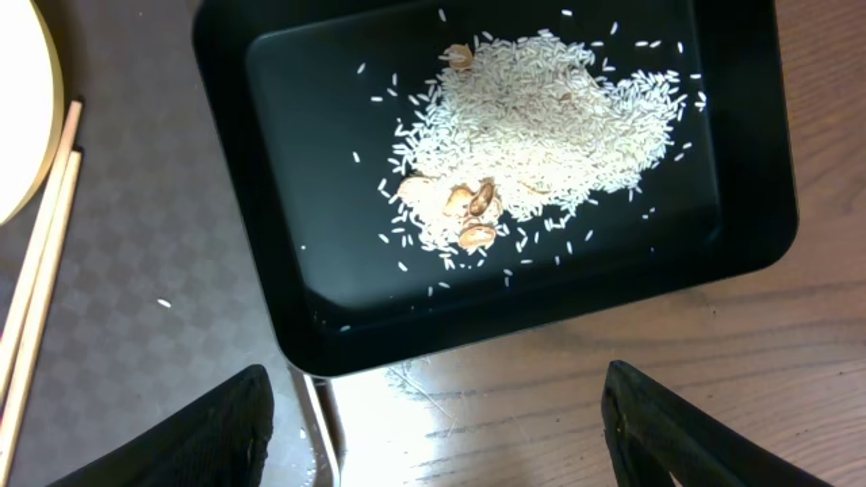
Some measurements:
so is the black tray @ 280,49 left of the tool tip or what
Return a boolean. True
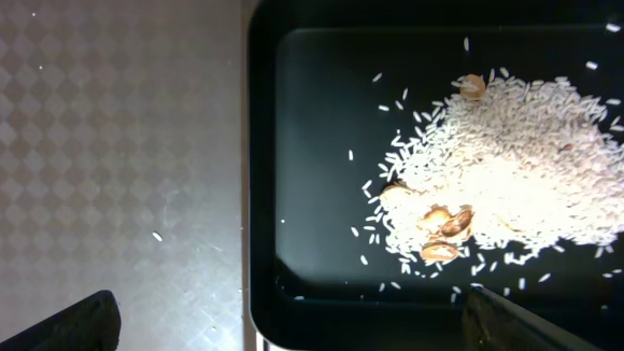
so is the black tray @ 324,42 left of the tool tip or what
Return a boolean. False
